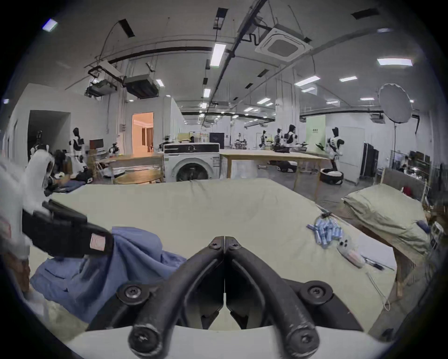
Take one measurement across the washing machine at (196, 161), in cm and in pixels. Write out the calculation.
Real span ≈ 58.3 cm
Edge pixels: (164, 162), (219, 161)
Apparent span = √((219 - 164)² + (162 - 161)²) = 55 px
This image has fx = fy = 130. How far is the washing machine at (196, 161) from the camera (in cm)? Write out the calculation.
Depth = focal length × real span / apparent span = 130 × 58.3 / 55 = 137.8 cm
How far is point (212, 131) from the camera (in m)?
7.805
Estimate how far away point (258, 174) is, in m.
3.647
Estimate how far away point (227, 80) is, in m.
7.142
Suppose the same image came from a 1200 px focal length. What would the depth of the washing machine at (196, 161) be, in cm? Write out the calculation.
Depth = focal length × real span / apparent span = 1200 × 58.3 / 55 = 1272.0 cm
